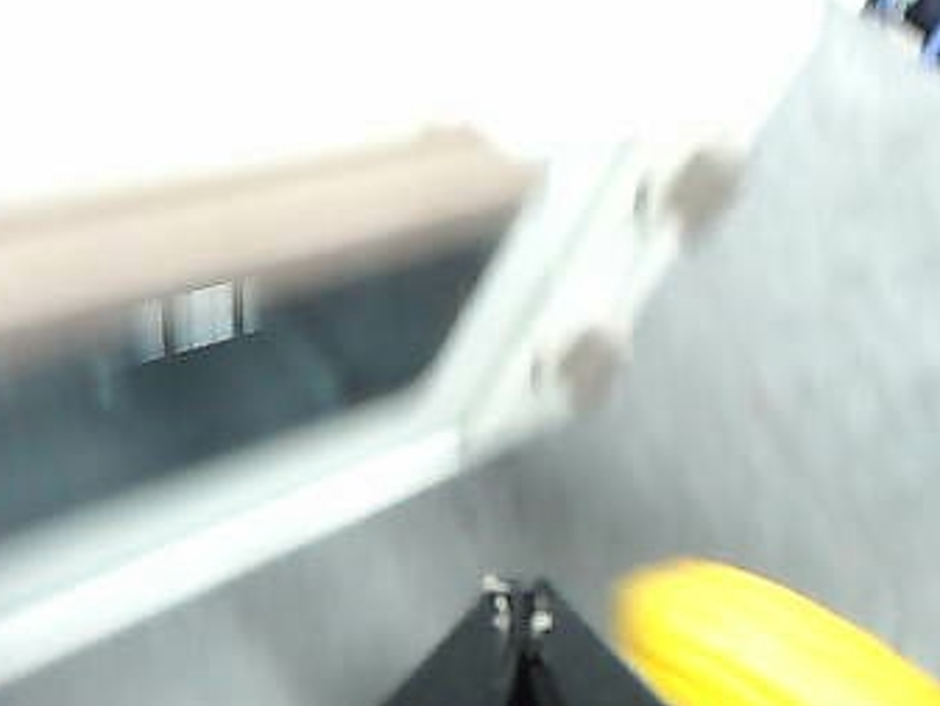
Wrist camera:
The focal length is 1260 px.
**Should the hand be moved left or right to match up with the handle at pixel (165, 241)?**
left

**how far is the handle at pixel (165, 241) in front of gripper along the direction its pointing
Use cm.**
around 8.9 cm

